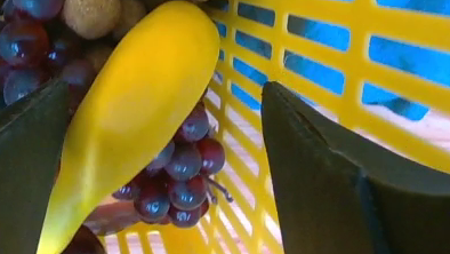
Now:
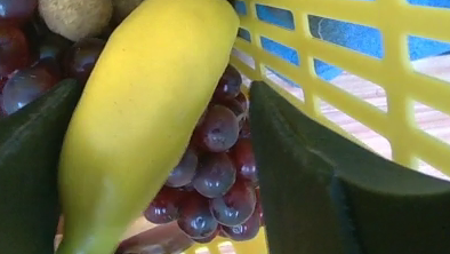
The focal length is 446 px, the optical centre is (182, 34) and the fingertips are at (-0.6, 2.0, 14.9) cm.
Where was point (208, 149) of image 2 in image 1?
[183, 139]
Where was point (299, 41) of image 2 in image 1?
[271, 68]
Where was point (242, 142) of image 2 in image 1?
[208, 138]
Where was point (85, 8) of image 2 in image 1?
[104, 11]
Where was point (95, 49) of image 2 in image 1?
[98, 48]
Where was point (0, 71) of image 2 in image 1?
[20, 62]
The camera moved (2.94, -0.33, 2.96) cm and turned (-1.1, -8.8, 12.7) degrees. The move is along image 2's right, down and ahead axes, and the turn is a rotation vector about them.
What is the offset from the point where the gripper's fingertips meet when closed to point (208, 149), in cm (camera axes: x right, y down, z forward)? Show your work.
Match in image 1: (183, 139)
Lens distortion: small
Corrected for the turn = (183, 139) rotated by (1.1, 8.8, -12.7) degrees = (274, 121)
Shift in x = 274 − 208 = 66 px
Pixels from centre = 274 − 182 = 92 px
Depth = (focal length × move right − pixels from centre × move ahead) / shift = (446 × 2.94 − 92 × 2.96) / 66 = (1311.24 − 272.32) / 66 = 1038.92 / 66 = 15.7 cm
Right of the camera = (x − centre x) × depth / focal length = (208 − 182) × 15.7 / 446 = 0.9 cm
Down from the camera = (y − centre y) × depth / focal length = (149 − 34) × 15.7 / 446 = 4.0 cm
From the fingertips = (right, down, depth) − fingertips = (0.9, 4.0, 15.7) − (-0.6, 2.0, 14.9) = (1.5, 2.0, 0.8) cm
Would the fingertips close on that exact spot? no
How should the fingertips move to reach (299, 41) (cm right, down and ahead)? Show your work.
Match in image 1: (271, 68)
Lens distortion: small
Corrected for the turn = (271, 68) rotated by (1.1, 8.8, -12.7) degrees = (349, 32)
Shift in x = 349 − 299 = 50 px
Pixels from centre = 349 − 182 = 167 px
Depth = (focal length × move right − pixels from centre × move ahead) / shift = (446 × 2.94 − 167 × 2.96) / 50 = (1311.24 − 494.32) / 50 = 816.92 / 50 = 16.3 cm
Right of the camera = (x − centre x) × depth / focal length = (299 − 182) × 16.3 / 446 = 4.3 cm
Down from the camera = (y − centre y) × depth / focal length = (41 − 34) × 16.3 / 446 = 0.3 cm
From the fingertips = (right, down, depth) − fingertips = (4.3, 0.3, 16.3) − (-0.6, 2.0, 14.9) = (4.9, -1.7, 1.4) cm
Would the fingertips close on that exact spot? no
